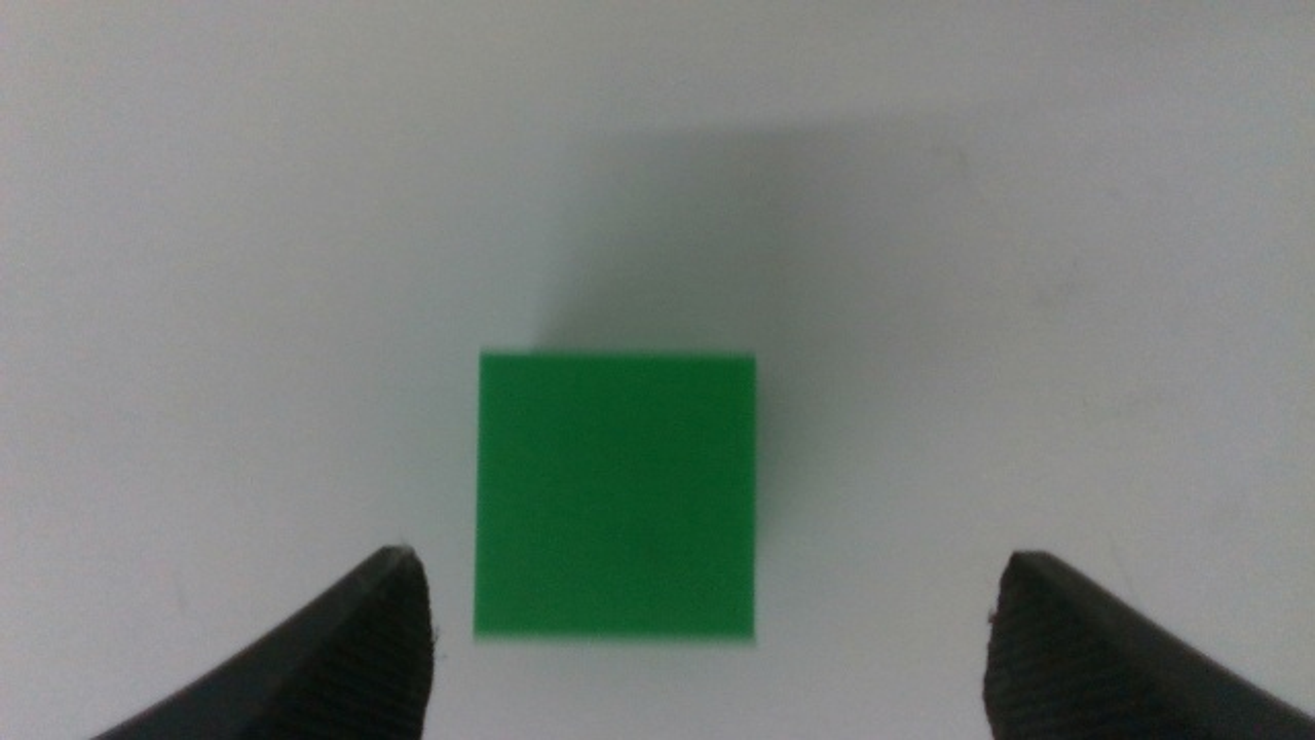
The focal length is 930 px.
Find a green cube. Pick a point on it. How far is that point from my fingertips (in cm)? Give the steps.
Where the fingertips would meet: pixel (709, 616), depth ≈ 11.9 cm
Green cube: pixel (615, 494), depth ≈ 16.5 cm
Ahead = object depth - fingertip depth = 16.5 - 11.9 = 4.6 cm
Right of the fingertips ≈ -1.4 cm
Down from the fingertips ≈ -0.9 cm
Distance = √(ahead² + right² + down²) = √(4.6² + (-1.4)² + (-0.9)²) = 4.9 cm
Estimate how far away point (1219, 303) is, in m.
0.212
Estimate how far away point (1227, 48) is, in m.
0.214
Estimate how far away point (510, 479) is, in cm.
16.5
